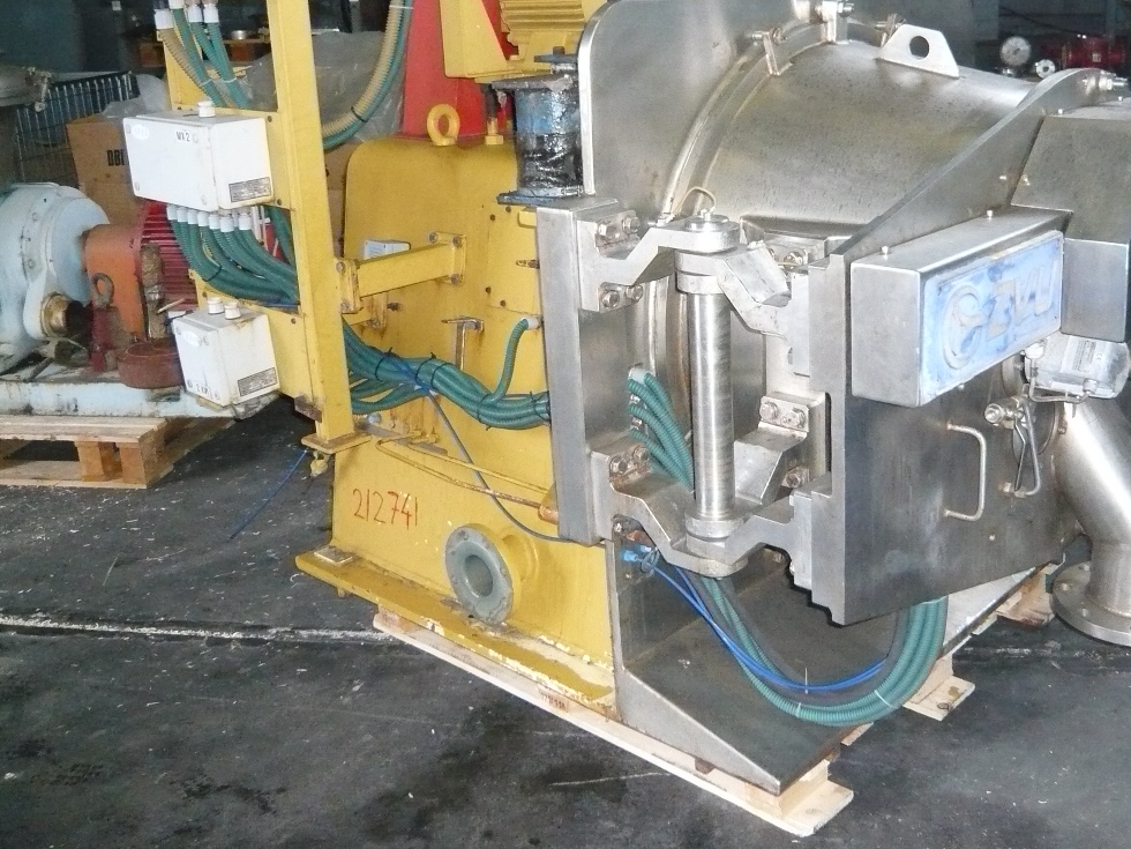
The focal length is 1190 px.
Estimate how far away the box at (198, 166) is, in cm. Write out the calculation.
Edge pixels: (127, 158), (269, 158)
Physical size ~ 25.9 cm
Apparent size = 269 - 127 = 142 px
Depth = focal length * physical size / apparent size = 1190 * 25.9 / 142 = 217.0 cm
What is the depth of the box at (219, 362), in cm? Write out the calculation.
Edge pixels: (205, 310), (223, 406)
Physical size ~ 18.4 cm
Apparent size = sqrt((223 - 205)**2 + (406 - 310)**2) = 98 px
Depth = focal length * physical size / apparent size = 1190 * 18.4 / 98 = 223.4 cm
